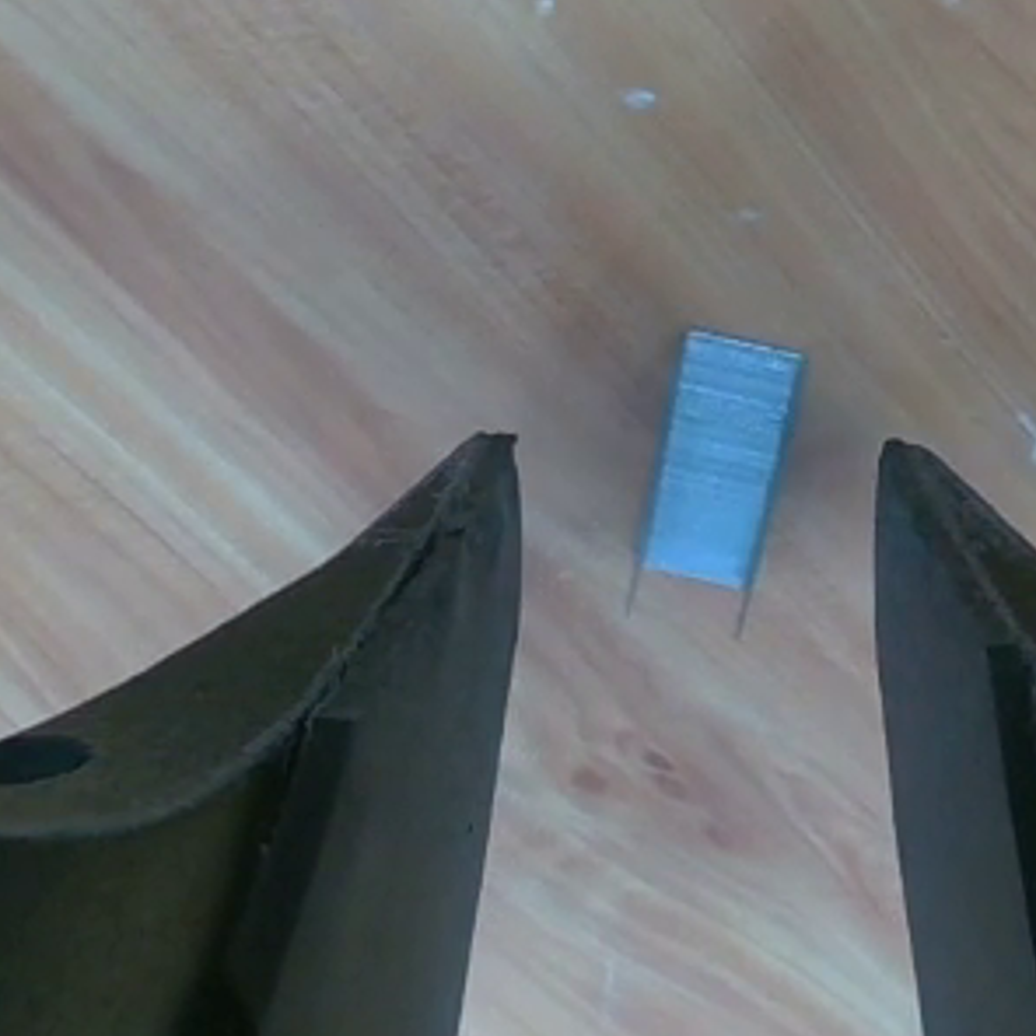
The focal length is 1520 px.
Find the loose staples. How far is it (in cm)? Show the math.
Pixel: (729, 460)
Endpoints: (654, 464), (778, 488)
Span in the image = sqrt((778 - 654)**2 + (488 - 464)**2) = 126 px
Physical span ~ 1.3 cm
Distance = focal length * physical span / span in the image = 1520 * 1.3 / 126 = 15.7 cm
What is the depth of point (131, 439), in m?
0.174
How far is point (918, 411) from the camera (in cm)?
15.1
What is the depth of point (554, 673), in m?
0.187
